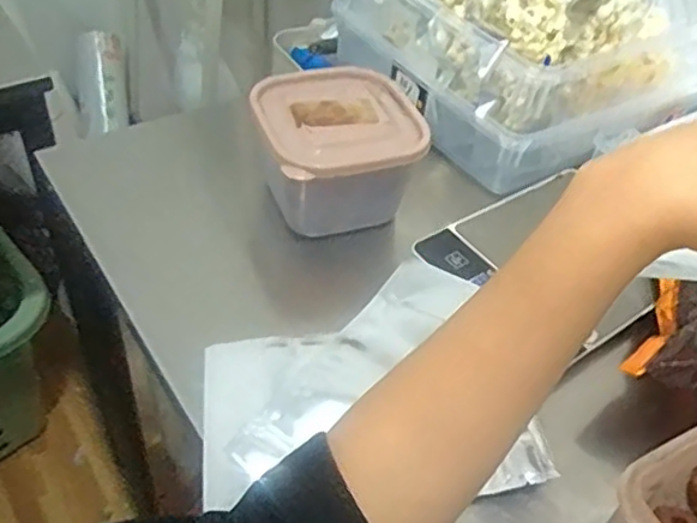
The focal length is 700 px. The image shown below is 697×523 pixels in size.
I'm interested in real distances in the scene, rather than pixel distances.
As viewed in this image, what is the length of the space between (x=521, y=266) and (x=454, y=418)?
68 mm

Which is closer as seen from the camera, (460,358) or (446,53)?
(460,358)

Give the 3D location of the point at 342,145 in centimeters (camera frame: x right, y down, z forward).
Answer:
(-0.4, -8.5, 51.5)

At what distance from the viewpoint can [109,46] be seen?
1.312 meters

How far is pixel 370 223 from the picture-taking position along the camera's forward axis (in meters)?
0.573

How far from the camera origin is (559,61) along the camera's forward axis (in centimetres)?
55.8

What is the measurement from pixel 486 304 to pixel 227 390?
21.9 centimetres

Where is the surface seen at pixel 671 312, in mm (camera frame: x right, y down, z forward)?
(222, 35, 483)

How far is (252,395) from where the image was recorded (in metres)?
0.444

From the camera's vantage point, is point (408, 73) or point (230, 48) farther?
point (230, 48)

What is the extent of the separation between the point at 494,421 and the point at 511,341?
36 mm

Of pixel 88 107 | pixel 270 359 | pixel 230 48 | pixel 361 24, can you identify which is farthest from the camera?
pixel 230 48

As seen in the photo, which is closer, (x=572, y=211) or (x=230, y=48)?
(x=572, y=211)

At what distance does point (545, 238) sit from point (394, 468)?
0.376ft

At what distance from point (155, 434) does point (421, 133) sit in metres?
0.899

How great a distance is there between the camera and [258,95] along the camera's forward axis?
1.794 ft

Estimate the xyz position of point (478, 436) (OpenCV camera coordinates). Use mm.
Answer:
(53, 72, 287)

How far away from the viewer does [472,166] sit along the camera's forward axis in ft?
2.053

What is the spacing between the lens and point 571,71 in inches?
21.93

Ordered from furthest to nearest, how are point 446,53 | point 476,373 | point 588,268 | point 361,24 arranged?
point 361,24 → point 446,53 → point 476,373 → point 588,268

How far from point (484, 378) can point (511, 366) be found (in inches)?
0.49

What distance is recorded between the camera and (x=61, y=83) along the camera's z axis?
1347mm

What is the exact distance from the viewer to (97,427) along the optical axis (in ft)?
3.888
